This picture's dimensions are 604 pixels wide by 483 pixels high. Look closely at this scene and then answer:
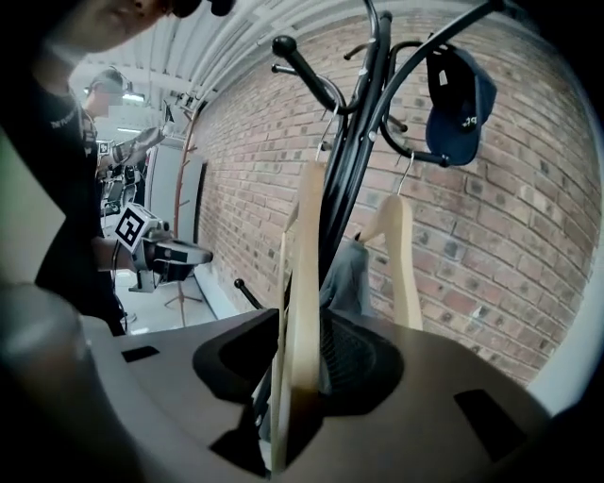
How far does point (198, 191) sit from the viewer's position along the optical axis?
151.9 cm

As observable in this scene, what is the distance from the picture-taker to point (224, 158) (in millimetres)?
1039

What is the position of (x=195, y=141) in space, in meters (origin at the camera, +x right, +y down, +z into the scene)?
(-1.895, -1.793, 1.932)

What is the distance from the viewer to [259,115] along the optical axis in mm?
736

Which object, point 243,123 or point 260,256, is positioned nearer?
point 260,256

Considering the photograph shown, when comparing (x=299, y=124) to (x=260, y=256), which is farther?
(x=260, y=256)

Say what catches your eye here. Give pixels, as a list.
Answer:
- blue cap (457, 105)

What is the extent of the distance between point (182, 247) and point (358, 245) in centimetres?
32.6

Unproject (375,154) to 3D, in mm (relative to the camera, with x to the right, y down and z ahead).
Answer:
(237, -271, 381)

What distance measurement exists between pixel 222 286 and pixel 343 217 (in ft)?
4.291

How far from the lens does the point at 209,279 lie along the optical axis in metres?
1.351

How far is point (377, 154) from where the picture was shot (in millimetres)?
377

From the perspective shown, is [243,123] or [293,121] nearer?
[293,121]

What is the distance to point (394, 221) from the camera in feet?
0.430

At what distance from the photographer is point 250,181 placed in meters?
0.793

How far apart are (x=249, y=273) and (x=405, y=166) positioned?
0.903m

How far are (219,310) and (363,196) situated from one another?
5.199ft

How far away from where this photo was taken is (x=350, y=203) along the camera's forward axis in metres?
0.160
